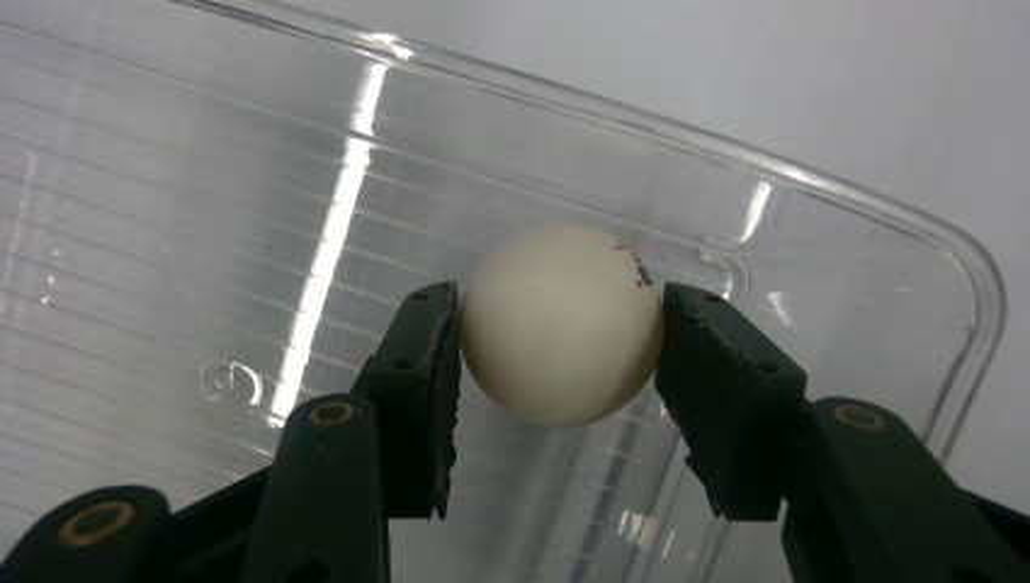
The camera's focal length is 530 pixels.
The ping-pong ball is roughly 3.3 cm across.
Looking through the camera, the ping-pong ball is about 7.9 cm away.
